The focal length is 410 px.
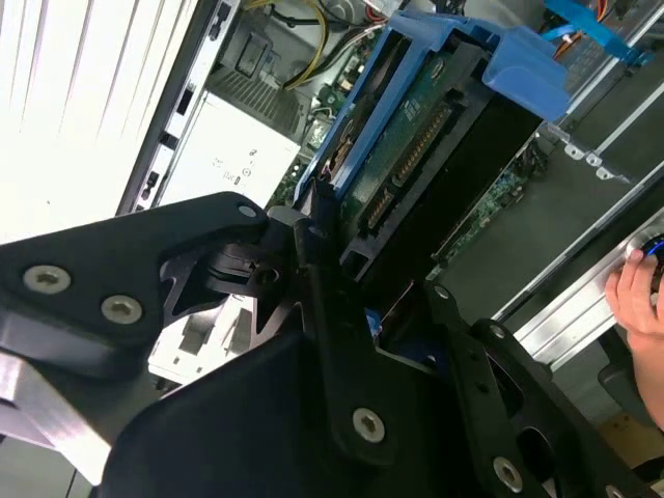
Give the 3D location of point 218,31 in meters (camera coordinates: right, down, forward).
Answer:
(-0.071, -0.138, 0.261)

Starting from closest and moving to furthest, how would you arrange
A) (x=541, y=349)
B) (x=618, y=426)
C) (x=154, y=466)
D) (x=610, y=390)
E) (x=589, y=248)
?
(x=154, y=466) < (x=589, y=248) < (x=541, y=349) < (x=610, y=390) < (x=618, y=426)

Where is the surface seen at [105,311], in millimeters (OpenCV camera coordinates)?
(-36, 10, 66)

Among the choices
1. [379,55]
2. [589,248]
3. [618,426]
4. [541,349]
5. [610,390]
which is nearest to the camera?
[379,55]

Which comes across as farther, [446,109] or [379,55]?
[379,55]

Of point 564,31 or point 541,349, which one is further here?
point 541,349

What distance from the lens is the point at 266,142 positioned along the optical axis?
310mm

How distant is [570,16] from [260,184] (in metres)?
0.237

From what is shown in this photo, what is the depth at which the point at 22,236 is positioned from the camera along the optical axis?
1.811 ft

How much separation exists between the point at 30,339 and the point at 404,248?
8.6 centimetres

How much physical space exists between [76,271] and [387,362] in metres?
0.061

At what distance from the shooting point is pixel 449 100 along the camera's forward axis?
0.100m

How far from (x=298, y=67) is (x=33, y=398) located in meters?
0.411

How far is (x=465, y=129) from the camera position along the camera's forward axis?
0.323 ft

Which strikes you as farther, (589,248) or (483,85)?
(589,248)

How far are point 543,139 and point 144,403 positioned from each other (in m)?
0.473

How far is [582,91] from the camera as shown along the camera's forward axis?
30.1 centimetres

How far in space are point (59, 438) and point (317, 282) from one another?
0.053m

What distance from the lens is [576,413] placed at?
0.319ft

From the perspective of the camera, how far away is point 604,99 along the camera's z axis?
0.426 m

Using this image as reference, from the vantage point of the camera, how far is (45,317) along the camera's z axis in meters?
0.060

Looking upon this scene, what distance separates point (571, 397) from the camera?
1.988 meters

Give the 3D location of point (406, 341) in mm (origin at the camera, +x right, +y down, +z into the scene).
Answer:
(22, 27, 118)
